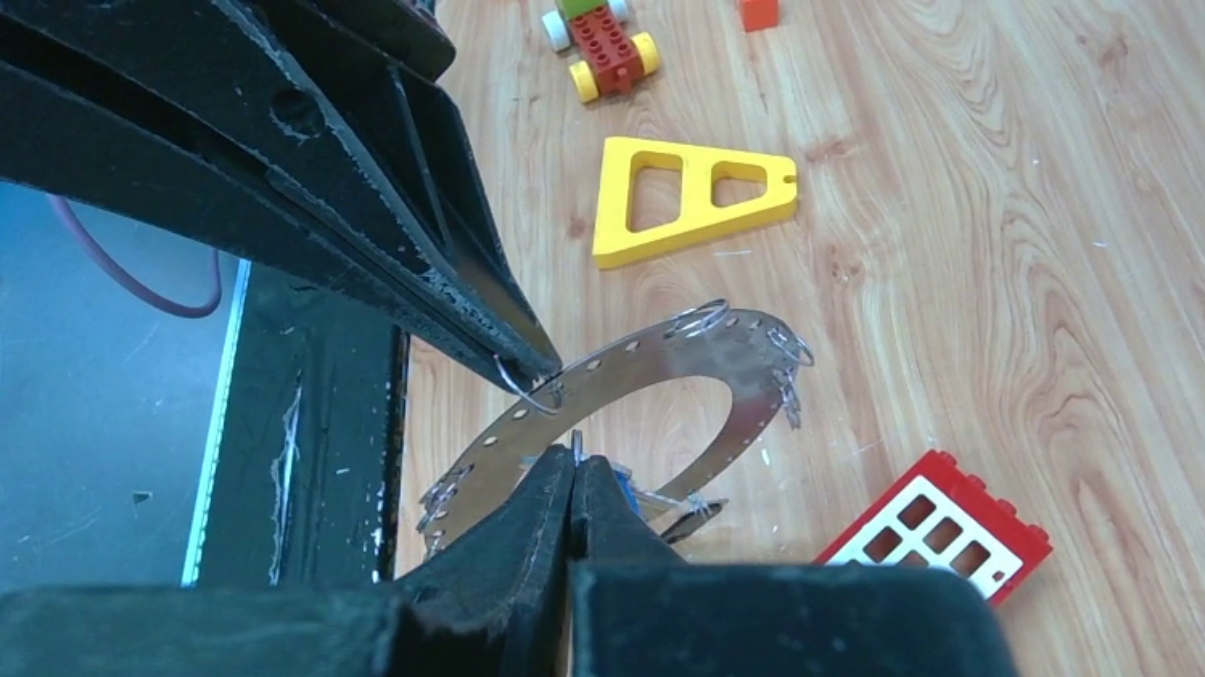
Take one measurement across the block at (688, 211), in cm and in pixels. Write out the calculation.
Actual span ≈ 10.9 cm
Edge pixels: (599, 201), (769, 221)
Span in the image = sqrt((769 - 599)^2 + (221 - 201)^2) = 171 px
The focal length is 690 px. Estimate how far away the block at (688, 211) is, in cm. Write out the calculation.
Distance from the camera = focal length * actual span / span in the image = 690 * 10.9 / 171 = 44.0 cm
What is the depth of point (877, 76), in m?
0.46
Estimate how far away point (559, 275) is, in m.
0.45
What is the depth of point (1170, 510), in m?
0.32
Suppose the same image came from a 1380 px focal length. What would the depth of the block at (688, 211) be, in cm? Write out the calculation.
Distance from the camera = focal length * actual span / span in the image = 1380 * 10.9 / 171 = 88.0 cm
